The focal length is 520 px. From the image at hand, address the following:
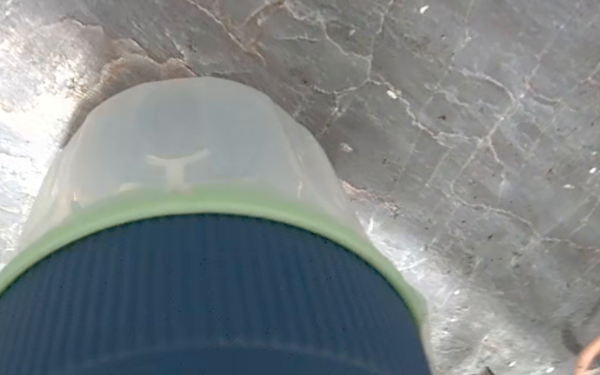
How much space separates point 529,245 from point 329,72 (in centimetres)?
9.1

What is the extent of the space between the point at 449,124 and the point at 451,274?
0.054m

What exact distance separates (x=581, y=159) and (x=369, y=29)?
0.257 feet

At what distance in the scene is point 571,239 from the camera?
0.619 feet

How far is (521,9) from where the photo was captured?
14.4 cm

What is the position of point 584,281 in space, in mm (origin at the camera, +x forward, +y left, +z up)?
(200, -93, -29)

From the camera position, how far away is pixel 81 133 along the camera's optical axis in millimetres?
128

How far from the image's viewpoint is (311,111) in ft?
0.483

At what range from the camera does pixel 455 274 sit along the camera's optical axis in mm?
189

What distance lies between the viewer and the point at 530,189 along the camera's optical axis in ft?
0.575

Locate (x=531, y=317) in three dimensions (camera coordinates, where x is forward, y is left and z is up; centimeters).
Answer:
(20.5, -7.8, -4.2)

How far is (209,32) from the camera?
0.131m

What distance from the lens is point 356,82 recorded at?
0.146 metres
